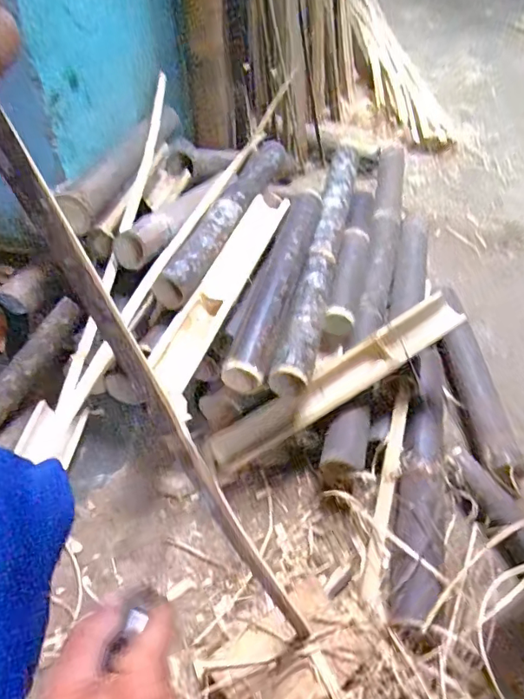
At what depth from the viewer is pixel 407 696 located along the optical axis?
0.563 meters

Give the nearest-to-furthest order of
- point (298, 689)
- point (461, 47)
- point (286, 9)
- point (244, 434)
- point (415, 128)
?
point (298, 689)
point (244, 434)
point (286, 9)
point (415, 128)
point (461, 47)

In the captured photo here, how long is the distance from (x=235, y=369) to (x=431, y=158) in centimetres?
112.6

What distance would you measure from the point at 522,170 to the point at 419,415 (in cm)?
104.5

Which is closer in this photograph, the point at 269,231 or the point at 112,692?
the point at 112,692

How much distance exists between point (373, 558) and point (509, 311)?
0.643 m

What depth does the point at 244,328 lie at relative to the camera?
72.2 cm

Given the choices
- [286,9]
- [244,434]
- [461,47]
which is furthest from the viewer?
[461,47]

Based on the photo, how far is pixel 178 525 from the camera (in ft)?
2.412

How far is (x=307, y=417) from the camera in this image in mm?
758

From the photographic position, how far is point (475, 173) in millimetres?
1416

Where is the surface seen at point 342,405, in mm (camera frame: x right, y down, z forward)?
(126, 88, 778)

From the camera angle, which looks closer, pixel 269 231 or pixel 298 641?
pixel 298 641

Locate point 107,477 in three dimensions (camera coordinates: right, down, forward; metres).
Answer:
(-0.245, 0.202, 0.783)

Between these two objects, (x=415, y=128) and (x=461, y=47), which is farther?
(x=461, y=47)

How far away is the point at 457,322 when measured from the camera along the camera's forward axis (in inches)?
29.29

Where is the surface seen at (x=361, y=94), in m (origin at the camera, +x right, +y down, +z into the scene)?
(0.336, -0.864, 1.677)

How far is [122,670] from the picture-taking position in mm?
276

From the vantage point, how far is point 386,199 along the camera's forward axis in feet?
3.769

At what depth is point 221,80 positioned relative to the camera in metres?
1.211

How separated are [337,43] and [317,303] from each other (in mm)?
1276

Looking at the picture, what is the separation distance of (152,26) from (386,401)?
0.739 m

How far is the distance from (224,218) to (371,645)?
26.89 inches
